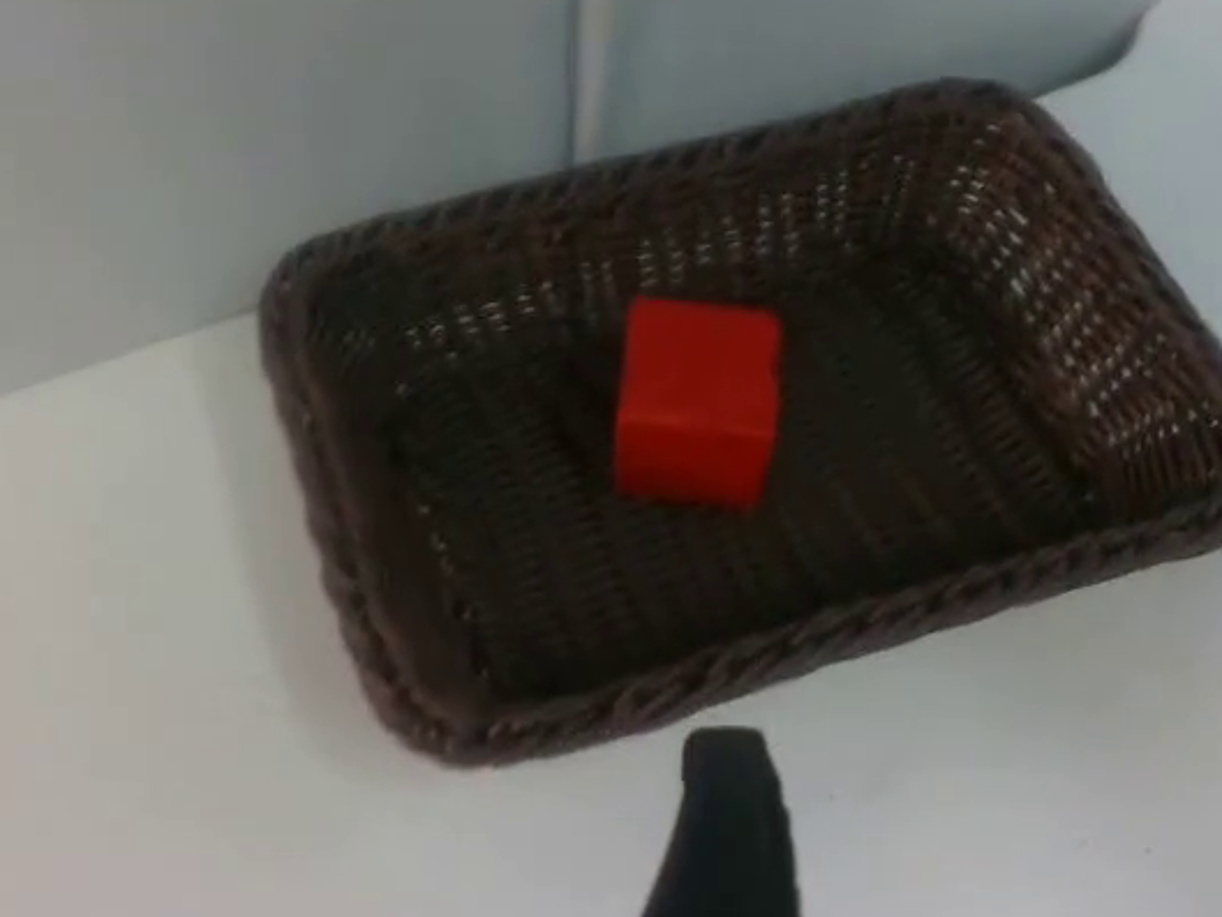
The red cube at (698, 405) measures 5 cm across.
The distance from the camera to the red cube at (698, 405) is 45 cm.
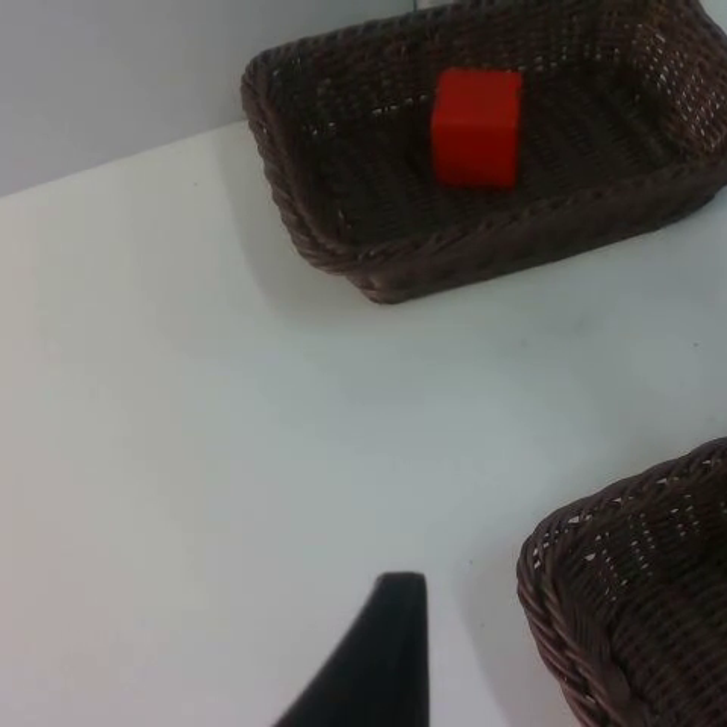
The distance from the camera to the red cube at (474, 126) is 54 cm.
